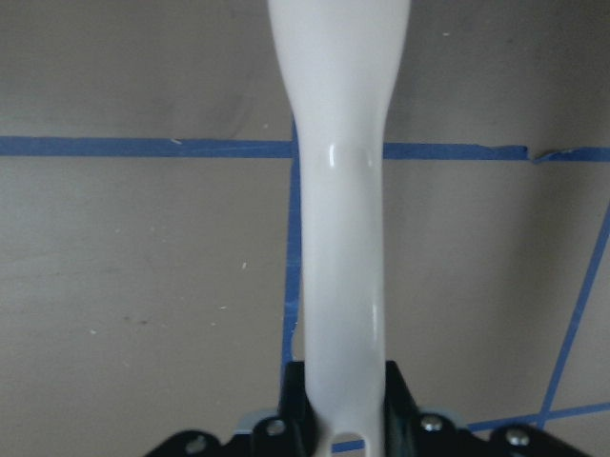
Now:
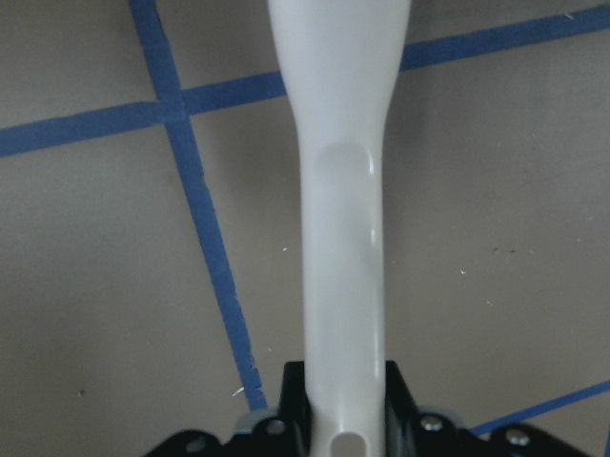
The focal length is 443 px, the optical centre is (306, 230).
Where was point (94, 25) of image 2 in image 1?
out of view
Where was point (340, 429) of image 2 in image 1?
moved
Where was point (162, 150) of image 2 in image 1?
out of view
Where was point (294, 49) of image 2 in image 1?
moved
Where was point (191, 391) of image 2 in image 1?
out of view
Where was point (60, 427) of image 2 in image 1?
out of view
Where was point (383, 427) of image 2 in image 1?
moved
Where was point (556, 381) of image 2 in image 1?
hidden
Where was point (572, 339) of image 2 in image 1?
hidden
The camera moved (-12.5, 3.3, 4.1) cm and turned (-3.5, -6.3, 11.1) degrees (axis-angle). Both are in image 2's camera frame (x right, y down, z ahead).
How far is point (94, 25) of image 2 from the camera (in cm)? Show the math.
In image 1: out of view, so can't triangulate
Depth by eye: about 15.6 cm
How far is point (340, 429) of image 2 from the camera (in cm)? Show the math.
In image 1: it moved, so can't triangulate
Depth by eye: about 13.3 cm
